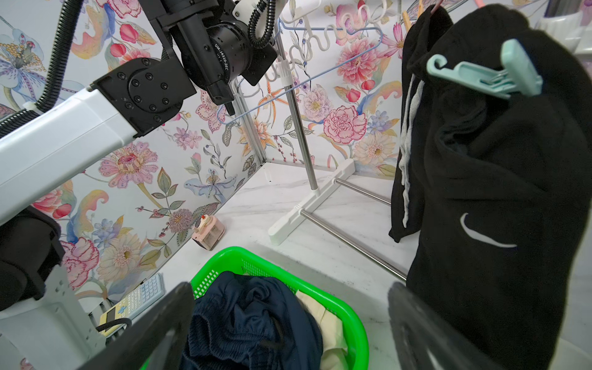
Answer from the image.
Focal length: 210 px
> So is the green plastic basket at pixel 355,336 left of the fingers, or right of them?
To line up with the green plastic basket at pixel 355,336, the gripper must shift right.
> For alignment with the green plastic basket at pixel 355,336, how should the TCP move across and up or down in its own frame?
In gripper coordinates, pointing the fingers straight at the green plastic basket at pixel 355,336 calls for a shift of 9.8 cm right and 25.0 cm down.
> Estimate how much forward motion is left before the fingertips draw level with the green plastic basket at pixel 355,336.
The fingertips would come level with the green plastic basket at pixel 355,336 after a forward move of 11.6 cm.
